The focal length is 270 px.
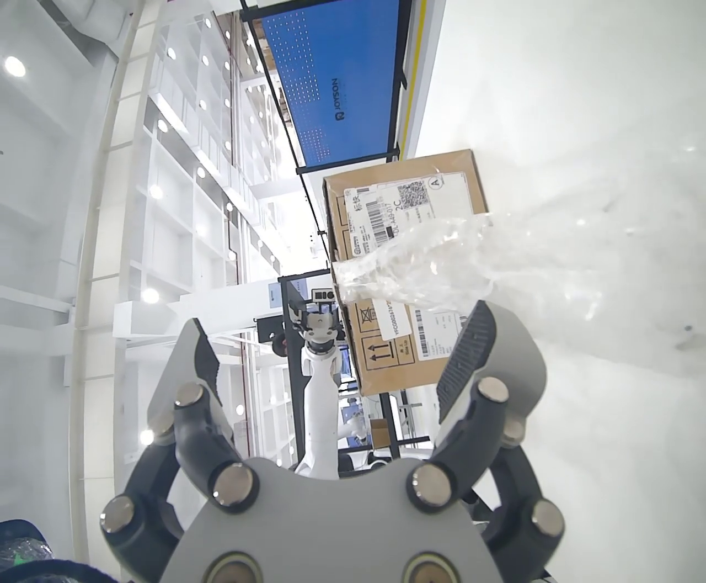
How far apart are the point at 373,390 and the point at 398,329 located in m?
0.064

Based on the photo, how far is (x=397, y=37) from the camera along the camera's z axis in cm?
178.3

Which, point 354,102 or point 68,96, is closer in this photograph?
point 354,102

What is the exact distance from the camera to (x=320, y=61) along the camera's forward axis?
1.865 m

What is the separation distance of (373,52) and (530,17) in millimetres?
2342

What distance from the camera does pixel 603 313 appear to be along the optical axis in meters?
0.159

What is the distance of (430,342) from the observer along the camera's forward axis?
0.853 ft

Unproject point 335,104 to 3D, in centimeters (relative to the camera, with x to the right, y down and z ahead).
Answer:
(-10.2, -160.5, 218.8)

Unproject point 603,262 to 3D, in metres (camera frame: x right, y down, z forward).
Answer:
(0.153, -0.019, 0.151)

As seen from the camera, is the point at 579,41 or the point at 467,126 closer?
the point at 579,41

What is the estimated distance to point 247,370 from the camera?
5.254m

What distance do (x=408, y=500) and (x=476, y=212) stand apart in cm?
27.4

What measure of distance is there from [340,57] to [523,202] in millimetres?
2359

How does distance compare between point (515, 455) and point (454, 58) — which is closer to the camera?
point (515, 455)

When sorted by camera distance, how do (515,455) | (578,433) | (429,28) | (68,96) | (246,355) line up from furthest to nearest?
1. (246,355)
2. (68,96)
3. (429,28)
4. (578,433)
5. (515,455)

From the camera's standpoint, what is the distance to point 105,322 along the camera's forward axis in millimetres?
3194

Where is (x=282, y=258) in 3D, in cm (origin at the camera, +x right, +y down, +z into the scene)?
(-148.4, -75.9, 607.3)

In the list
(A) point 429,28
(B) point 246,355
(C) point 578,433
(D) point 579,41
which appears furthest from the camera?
(B) point 246,355

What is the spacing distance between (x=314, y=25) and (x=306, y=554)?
2.453 metres

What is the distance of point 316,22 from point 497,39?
218.7cm

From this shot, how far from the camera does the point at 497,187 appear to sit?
0.794 feet

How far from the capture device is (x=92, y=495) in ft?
9.230

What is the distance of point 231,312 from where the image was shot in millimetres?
4090
